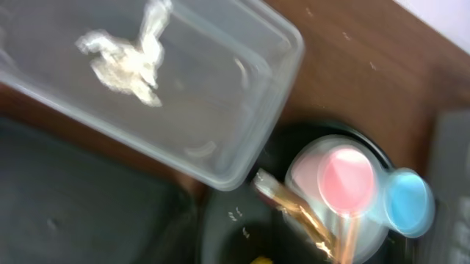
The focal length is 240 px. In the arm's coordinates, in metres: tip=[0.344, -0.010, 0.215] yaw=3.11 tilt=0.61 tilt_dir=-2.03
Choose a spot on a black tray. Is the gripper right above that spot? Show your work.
Black tray: pixel (222, 238)
Where the gripper would land: (185, 173)
Error right in the image ≈ 0.052 m
Error up in the image ≈ -0.086 m
Image right, in the arm's axes = (cos(yaw), sin(yaw)) = (cos(3.11), sin(3.11)) = (-1.000, 0.032)
Image up, in the arm's axes = (-sin(yaw), cos(yaw)) = (-0.032, -1.000)
Move = error right × image right + error up × image up = 0.052 × (-1.000, 0.032) + (-0.086) × (-0.032, -1.000) = (-0.049, 0.088) m
Target = tip + move = (0.344, -0.010) + (-0.049, 0.088) = (0.295, 0.078) m
Distance to move = √((-0.049)² + 0.088²) = 0.101 m
Lined up (within 0.02 m)? 0.101 ≥ 0.02, so no
